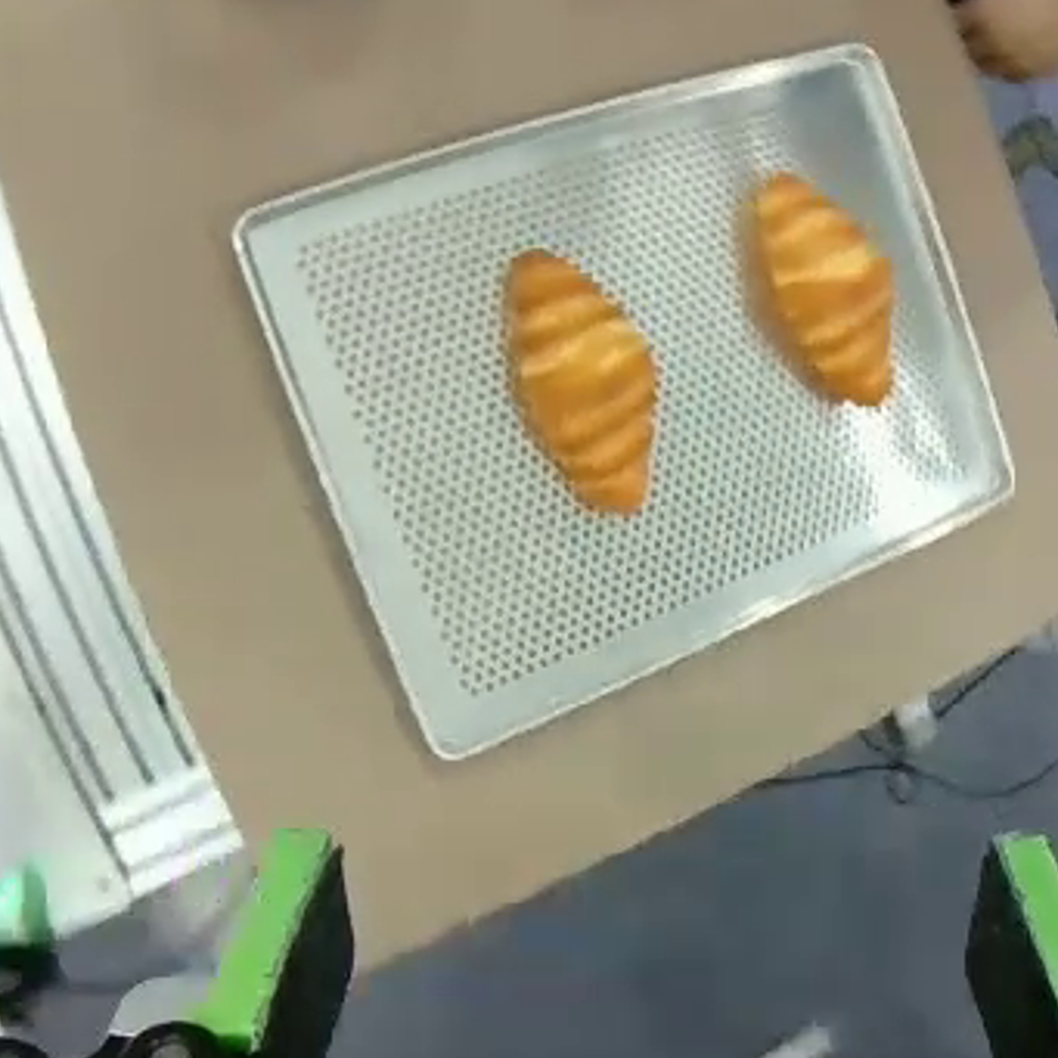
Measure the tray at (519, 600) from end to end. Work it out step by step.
Real size ~ 31.0 cm
Edge pixels: (546, 121), (729, 635)
Size in the image = sqrt((729 - 546)**2 + (635 - 121)**2) = 546 px
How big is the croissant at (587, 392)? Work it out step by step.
Real size ~ 13.4 cm
Edge pixels: (563, 259), (609, 510)
Size in the image = sqrt((609 - 563)**2 + (510 - 259)**2) = 255 px
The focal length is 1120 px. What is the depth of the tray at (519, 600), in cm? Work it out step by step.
Depth = focal length * real size / size in the image = 1120 * 31.0 / 546 = 63.6 cm
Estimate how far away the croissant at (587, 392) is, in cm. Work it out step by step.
Depth = focal length * real size / size in the image = 1120 * 13.4 / 255 = 58.9 cm
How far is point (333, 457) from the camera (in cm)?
55.9
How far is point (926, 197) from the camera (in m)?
0.679
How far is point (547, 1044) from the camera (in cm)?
158.2
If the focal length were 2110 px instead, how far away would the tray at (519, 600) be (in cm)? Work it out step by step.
Depth = focal length * real size / size in the image = 2110 * 31.0 / 546 = 119.8 cm
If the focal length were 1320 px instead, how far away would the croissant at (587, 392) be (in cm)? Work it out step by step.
Depth = focal length * real size / size in the image = 1320 * 13.4 / 255 = 69.4 cm
